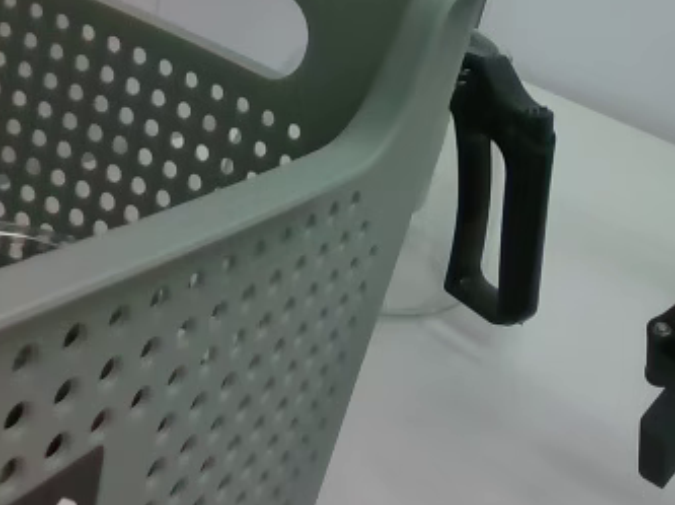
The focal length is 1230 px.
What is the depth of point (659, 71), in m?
0.90
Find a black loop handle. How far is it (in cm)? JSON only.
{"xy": [491, 106], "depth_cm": 49.1}
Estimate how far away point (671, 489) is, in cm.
47.2
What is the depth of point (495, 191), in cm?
54.2
